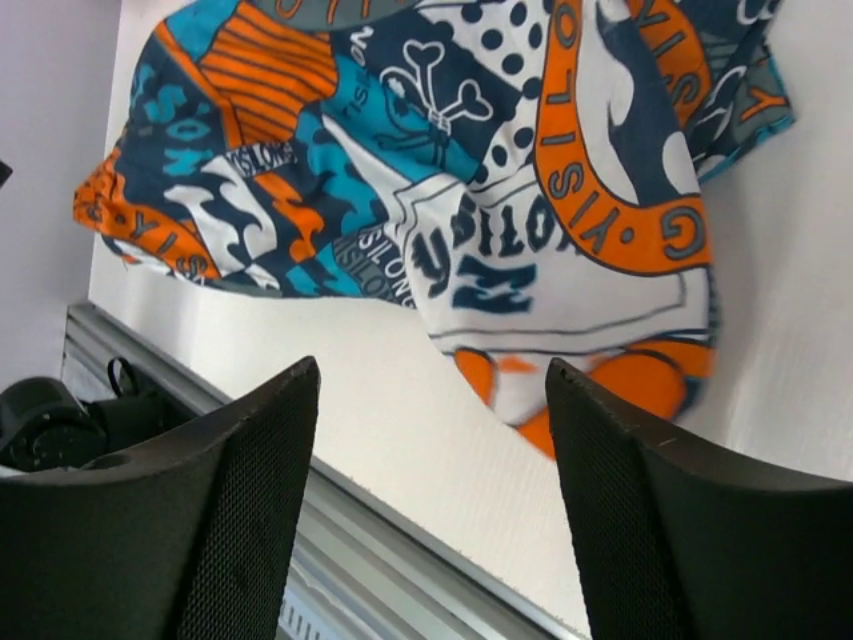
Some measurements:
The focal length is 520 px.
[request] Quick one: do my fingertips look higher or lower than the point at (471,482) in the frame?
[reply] higher
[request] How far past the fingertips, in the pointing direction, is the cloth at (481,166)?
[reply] 179 mm
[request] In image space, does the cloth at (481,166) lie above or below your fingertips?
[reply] above
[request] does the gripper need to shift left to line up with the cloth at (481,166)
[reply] no
